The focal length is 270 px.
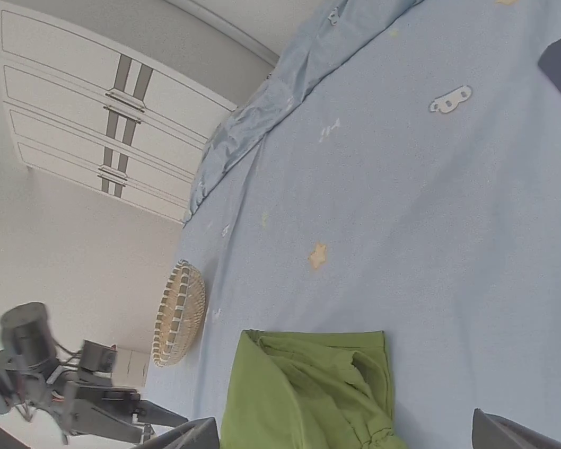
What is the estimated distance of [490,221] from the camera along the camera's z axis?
0.567ft

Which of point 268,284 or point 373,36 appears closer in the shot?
point 268,284

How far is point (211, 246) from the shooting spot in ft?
2.684

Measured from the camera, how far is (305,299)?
32.8 centimetres

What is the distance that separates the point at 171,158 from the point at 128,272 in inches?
53.83

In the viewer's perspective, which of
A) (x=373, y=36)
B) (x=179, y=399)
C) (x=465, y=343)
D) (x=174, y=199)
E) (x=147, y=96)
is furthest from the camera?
(x=174, y=199)

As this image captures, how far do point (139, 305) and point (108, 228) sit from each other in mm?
814

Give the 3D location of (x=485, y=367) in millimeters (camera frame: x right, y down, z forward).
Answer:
(132, 88, 129)

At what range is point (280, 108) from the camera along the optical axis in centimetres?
73.8

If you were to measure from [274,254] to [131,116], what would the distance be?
63.01 inches

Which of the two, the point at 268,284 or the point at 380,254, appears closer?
the point at 380,254

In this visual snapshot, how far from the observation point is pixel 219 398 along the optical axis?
422mm

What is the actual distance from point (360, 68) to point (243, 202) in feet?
1.319

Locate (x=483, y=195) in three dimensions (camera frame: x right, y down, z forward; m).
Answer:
(0.160, -0.031, 0.187)

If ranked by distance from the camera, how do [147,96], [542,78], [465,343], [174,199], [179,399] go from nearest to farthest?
[465,343] → [542,78] → [179,399] → [147,96] → [174,199]

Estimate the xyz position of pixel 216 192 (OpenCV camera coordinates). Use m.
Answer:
(-0.242, -0.124, 1.068)

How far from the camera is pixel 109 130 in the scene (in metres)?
1.699

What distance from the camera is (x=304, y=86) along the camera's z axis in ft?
2.141

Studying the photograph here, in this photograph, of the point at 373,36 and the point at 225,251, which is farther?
the point at 225,251

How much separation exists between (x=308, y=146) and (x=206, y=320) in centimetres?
43.0

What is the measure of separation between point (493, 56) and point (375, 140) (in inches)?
6.91

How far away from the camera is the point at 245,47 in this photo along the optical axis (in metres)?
1.630

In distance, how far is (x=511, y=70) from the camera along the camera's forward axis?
0.207 meters
